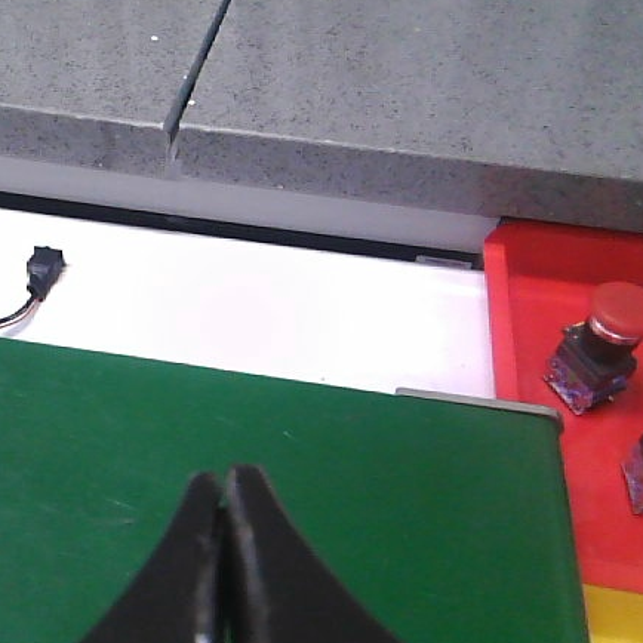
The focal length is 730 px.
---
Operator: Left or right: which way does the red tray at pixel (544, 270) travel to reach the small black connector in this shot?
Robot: left
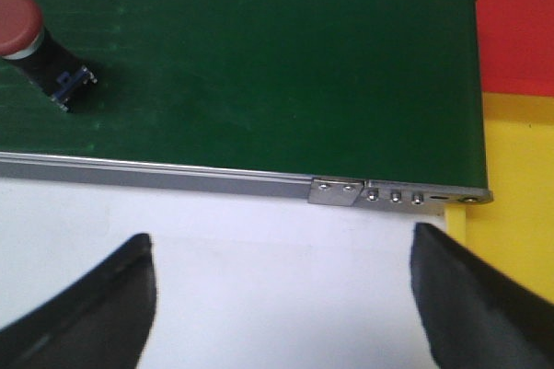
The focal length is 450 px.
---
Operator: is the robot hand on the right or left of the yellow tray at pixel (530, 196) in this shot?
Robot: left
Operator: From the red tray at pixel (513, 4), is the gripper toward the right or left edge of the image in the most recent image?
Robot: left
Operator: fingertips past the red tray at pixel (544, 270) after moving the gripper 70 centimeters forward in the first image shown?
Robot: Yes.
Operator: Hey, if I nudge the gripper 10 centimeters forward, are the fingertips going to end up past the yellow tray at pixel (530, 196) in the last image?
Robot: No.
